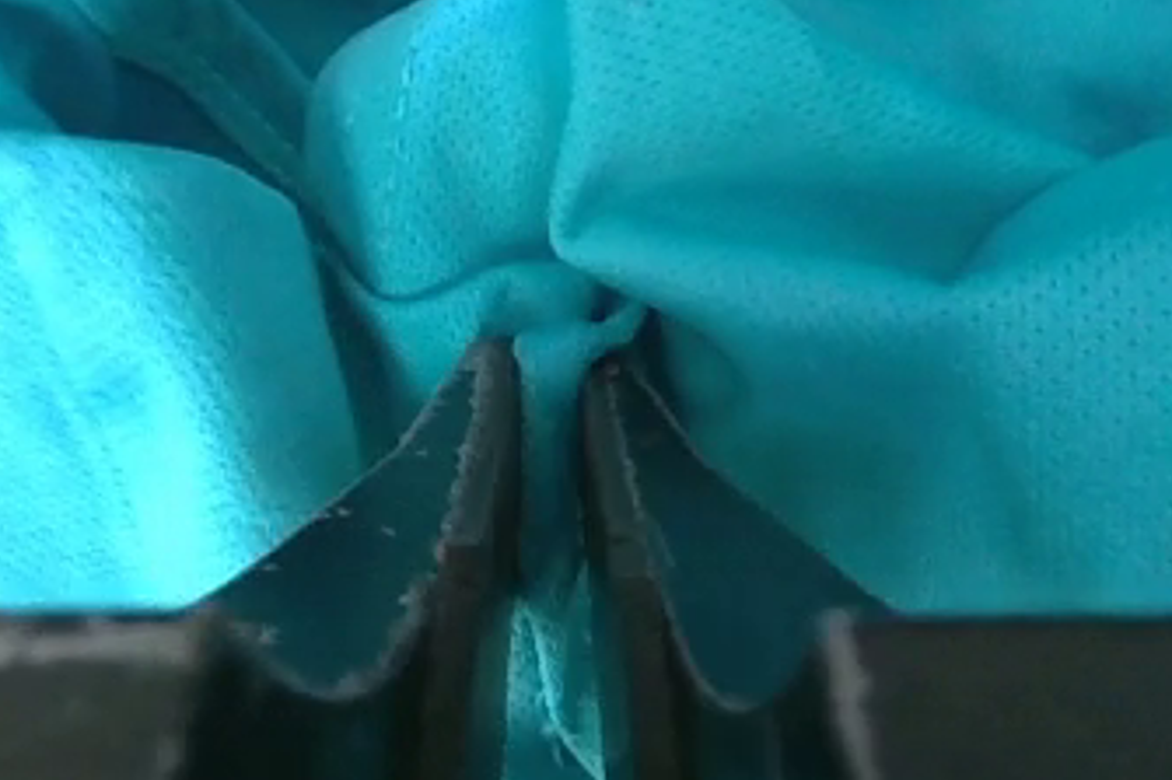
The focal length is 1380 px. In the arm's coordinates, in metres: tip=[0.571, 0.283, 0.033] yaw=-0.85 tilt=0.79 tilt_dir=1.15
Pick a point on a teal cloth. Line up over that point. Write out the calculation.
Teal cloth: pixel (274, 12)
Going straight down, the gripper lands at: (598, 345)
Offset right in the picture ≈ -0.034 m
Offset up in the picture ≈ 0.040 m
Picture right, in the arm's axes = (cos(yaw), sin(yaw)) = (cos(-0.85), sin(-0.85)) = (0.660, -0.751)
Picture up, in the arm's axes = (-sin(yaw), cos(yaw)) = (0.751, 0.660)
Move = offset right * picture right + offset up * picture up = -0.034 * (0.660, -0.751) + 0.040 * (0.751, 0.660) = (0.008, 0.052) m
New position = tip + move = (0.571, 0.283) + (0.008, 0.052) = (0.579, 0.335) m
Distance to move = sqrt(0.008^2 + 0.052^2) = 0.053 m
Lined up before moving (within 0.02 m)? 0.053 >= 0.02, so no
